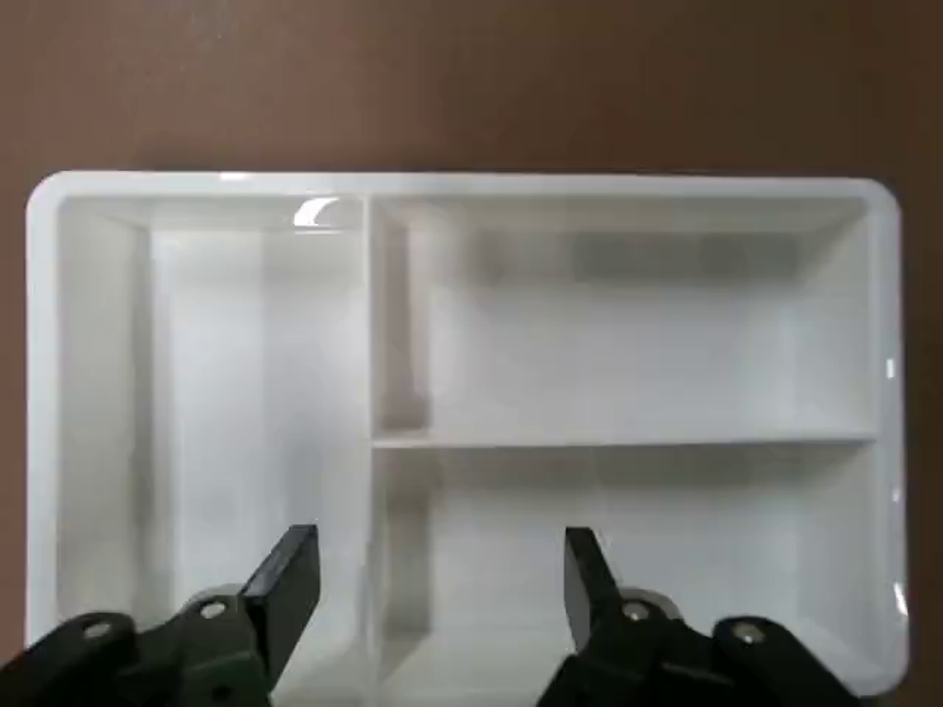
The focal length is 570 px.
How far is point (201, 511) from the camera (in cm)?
18.0
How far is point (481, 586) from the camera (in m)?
0.18
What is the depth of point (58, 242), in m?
0.15
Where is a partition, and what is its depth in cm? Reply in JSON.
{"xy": [590, 339], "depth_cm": 18.7}
